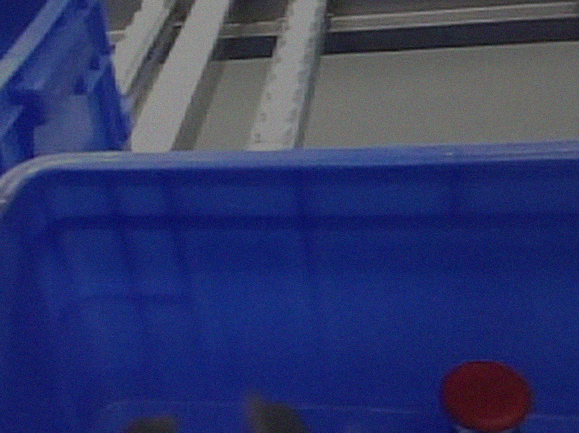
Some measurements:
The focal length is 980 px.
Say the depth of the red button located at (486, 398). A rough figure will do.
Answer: Approx. 44 centimetres.
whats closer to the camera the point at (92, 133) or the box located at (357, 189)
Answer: The box located at (357, 189).
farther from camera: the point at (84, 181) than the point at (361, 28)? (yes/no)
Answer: No.
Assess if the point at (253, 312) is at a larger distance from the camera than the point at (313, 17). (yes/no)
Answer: No.
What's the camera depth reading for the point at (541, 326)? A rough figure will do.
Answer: Approx. 49 centimetres.
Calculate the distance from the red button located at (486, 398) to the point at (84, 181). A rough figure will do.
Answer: Approx. 21 centimetres.
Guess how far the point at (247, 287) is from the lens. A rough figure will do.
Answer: Approx. 49 centimetres.
